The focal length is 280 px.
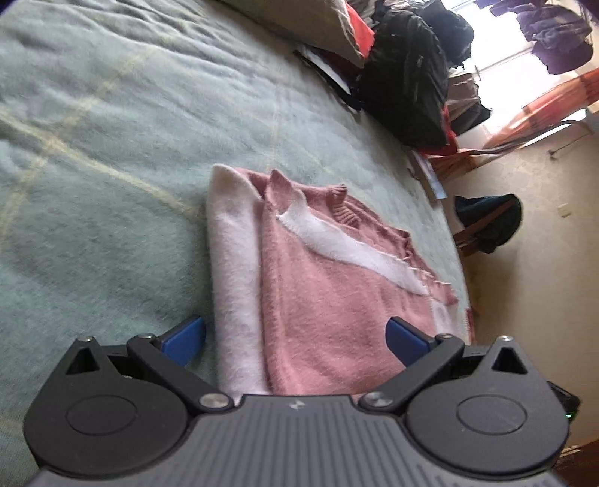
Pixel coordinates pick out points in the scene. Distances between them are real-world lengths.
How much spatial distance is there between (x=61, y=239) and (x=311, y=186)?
227 millimetres

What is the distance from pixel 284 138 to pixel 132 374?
272 millimetres

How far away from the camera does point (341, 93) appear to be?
1.717 ft

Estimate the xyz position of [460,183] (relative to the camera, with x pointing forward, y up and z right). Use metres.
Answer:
(1.901, 0.560, 1.304)

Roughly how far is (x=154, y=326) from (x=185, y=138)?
0.136 metres

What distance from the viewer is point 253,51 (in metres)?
0.335

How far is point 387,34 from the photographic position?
0.546 metres

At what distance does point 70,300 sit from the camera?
96 mm

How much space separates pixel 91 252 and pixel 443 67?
961mm

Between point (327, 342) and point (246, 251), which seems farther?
point (327, 342)

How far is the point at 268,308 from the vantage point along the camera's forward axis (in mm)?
158

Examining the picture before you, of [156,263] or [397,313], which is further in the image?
[397,313]

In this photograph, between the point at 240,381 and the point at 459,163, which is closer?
the point at 240,381

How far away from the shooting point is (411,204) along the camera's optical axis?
57.1 cm

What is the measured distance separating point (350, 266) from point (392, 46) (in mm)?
647

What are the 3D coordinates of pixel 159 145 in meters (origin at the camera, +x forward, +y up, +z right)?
(0.163, 0.073, -0.093)

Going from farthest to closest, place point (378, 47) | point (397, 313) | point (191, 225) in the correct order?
point (378, 47) → point (397, 313) → point (191, 225)

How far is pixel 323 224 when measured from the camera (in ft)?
0.806

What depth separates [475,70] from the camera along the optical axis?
5.061 feet

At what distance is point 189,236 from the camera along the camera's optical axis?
158mm

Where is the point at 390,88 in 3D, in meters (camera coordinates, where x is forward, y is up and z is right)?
(0.562, 0.397, 0.226)

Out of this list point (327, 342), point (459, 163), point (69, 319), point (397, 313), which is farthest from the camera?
point (459, 163)

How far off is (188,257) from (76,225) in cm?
6.8
